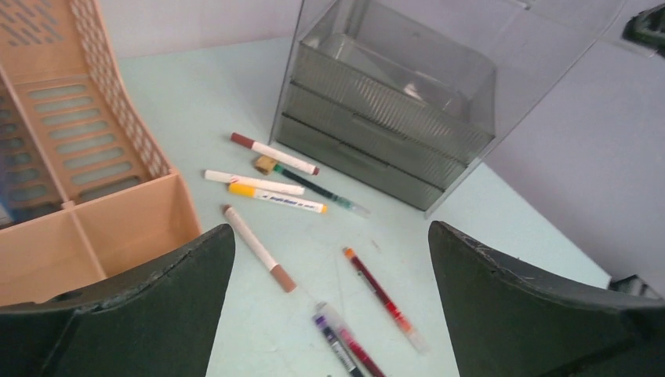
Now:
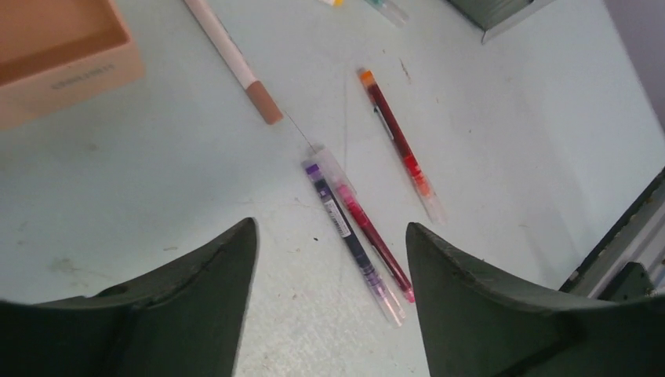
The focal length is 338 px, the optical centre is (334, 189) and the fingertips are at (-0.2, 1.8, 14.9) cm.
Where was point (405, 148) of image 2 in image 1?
[385, 297]
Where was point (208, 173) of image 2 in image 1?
[247, 331]
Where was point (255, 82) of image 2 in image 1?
[276, 265]
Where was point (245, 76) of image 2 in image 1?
[270, 263]
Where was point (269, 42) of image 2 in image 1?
[283, 240]
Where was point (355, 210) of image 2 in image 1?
[356, 347]
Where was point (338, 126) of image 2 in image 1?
[334, 287]
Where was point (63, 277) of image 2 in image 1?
out of view
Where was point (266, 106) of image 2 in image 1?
[284, 280]
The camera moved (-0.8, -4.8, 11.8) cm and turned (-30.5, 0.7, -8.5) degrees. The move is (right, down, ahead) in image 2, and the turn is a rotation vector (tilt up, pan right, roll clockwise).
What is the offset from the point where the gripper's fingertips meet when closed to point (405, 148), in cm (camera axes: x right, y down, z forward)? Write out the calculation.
Same point in image 1: (385, 297)
Lens distortion: small
Without the rotation = (385, 297) rotated by (30.5, -0.7, 8.5) degrees = (377, 119)
Shift in y = 119 - 148 = -29 px
Pixels from centre = 119 - 189 = -70 px
Depth = (focal length · move down - pixels from centre · move ahead) / shift = (338 · (-4.8) - (-70) · 11.8) / (-29) = (-1622.4 - (-826)) / (-29) = -796.4 / (-29) = 27.5 cm
Right of the camera = (x - centre x) · depth / focal length = (405 - 334) · 27.5 / 338 = 5.8 cm
Down from the camera = (y - centre y) · depth / focal length = (148 - 189) · 27.5 / 338 = -3.3 cm
Offset = (right, down, depth) - fingertips = (5.8, -3.3, 27.5) - (-0.2, 1.8, 14.9) = (6.0, -5.1, 12.6) cm
Between the fingers? no
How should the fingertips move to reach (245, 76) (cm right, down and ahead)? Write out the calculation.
Same point in image 1: (270, 263)
Lens distortion: small
Without the rotation = (270, 263) rotated by (30.5, -0.7, 8.5) degrees = (267, 67)
Shift in x = 267 - 245 = 22 px
Pixels from centre = 267 - 334 = -67 px
Depth = (focal length · move right - pixels from centre · move ahead) / shift = (338 · (-0.8) - (-67) · 11.8) / 22 = (-270.4 - (-790.6)) / 22 = 520.2 / 22 = 23.6 cm
Right of the camera = (x - centre x) · depth / focal length = (245 - 334) · 23.6 / 338 = -6.2 cm
Down from the camera = (y - centre y) · depth / focal length = (76 - 189) · 23.6 / 338 = -7.9 cm
Offset = (right, down, depth) - fingertips = (-6.2, -7.9, 23.6) - (-0.2, 1.8, 14.9) = (-6.0, -9.7, 8.7) cm
Between the fingers? no
